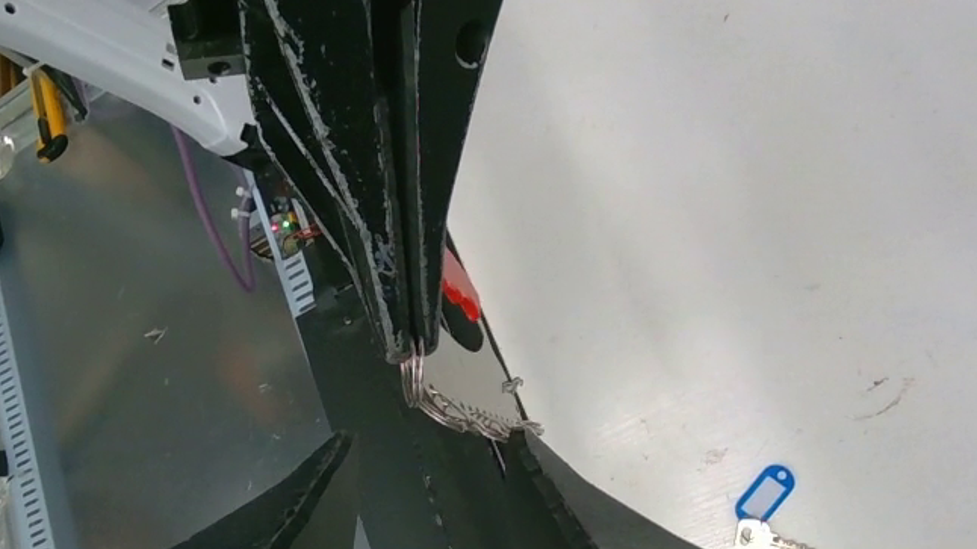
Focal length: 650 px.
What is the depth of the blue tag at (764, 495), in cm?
45.0
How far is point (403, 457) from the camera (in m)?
0.546
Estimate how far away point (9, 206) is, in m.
0.749
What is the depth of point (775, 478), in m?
0.453
